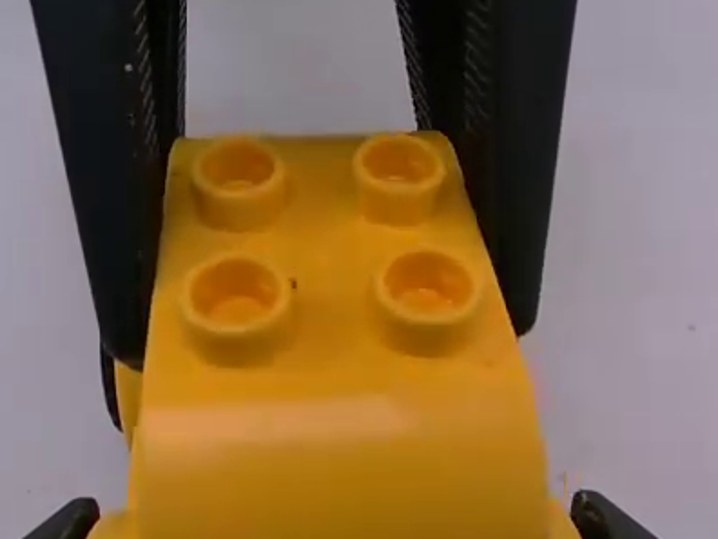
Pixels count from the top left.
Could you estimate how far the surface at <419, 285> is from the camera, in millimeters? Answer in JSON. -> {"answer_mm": 68}
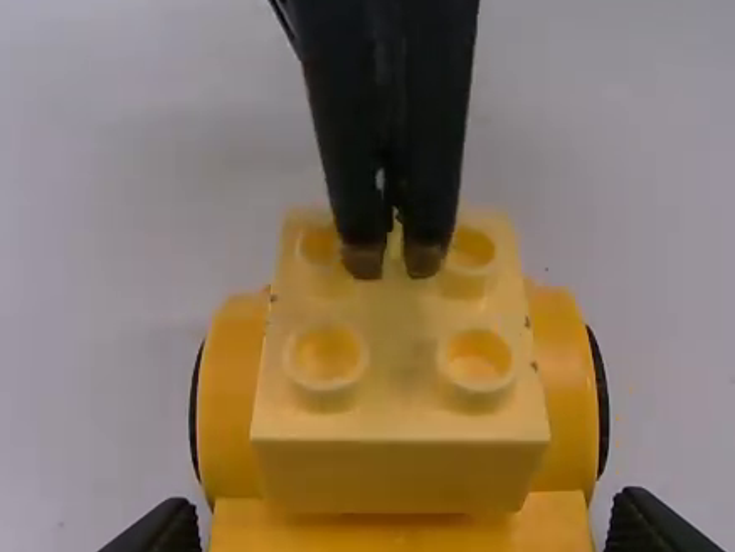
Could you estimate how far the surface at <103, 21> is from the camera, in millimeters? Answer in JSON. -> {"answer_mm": 231}
